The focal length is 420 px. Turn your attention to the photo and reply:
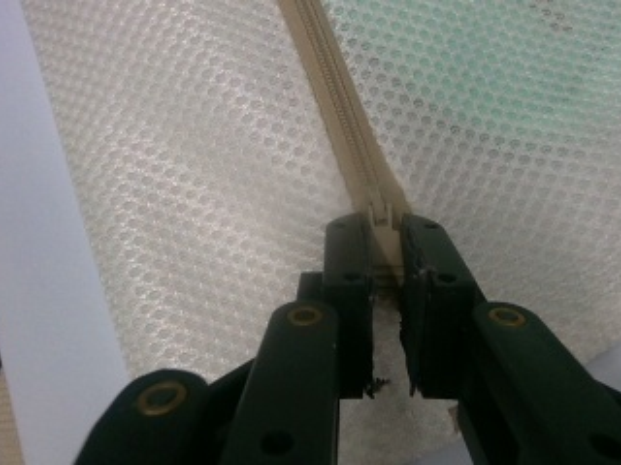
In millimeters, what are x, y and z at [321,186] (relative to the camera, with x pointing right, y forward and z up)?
(3, 111, 12)

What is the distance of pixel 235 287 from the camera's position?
12.1 centimetres

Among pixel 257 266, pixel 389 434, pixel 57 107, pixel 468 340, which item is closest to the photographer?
pixel 468 340

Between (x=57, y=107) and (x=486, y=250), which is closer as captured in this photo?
(x=486, y=250)

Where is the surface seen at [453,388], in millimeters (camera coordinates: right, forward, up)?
(26, 75, -28)

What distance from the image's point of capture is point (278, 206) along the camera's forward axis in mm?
119

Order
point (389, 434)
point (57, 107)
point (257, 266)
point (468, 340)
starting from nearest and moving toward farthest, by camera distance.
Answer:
point (468, 340) → point (389, 434) → point (257, 266) → point (57, 107)

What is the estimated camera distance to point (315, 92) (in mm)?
129

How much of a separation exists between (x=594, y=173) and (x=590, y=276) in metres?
0.031

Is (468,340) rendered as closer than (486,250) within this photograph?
Yes

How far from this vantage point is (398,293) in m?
0.094

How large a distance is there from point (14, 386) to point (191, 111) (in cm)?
9.5

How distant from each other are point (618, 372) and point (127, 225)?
0.149 meters

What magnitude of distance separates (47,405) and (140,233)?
5.6cm

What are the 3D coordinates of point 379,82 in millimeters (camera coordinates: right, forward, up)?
(21, 126, 45)

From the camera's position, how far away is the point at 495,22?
5.11 inches

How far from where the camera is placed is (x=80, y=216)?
13.5cm

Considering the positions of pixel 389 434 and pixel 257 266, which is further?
pixel 257 266

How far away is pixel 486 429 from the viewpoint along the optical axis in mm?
63

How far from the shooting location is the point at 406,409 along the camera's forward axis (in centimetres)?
9.7

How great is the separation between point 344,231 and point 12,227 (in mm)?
108

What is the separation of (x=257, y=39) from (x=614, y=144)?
11.5 cm

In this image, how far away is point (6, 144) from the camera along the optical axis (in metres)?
0.142
